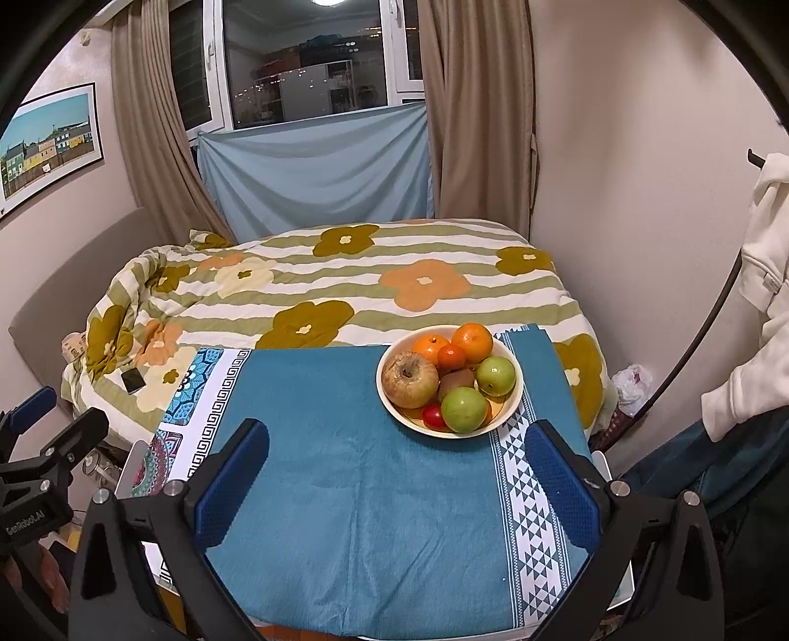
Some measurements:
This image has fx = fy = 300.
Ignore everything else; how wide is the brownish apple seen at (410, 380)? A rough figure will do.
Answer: I'd put it at 7 cm.
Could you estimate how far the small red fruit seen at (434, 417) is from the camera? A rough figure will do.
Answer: 36 cm from the camera.
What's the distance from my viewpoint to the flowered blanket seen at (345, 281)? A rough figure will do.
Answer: I'd say 100 cm.
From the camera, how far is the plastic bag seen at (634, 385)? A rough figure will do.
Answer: 67 cm, roughly.
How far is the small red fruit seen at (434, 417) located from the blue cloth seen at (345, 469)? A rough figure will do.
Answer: They're about 13 cm apart.
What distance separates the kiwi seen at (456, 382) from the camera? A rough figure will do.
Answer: 37 cm, roughly.
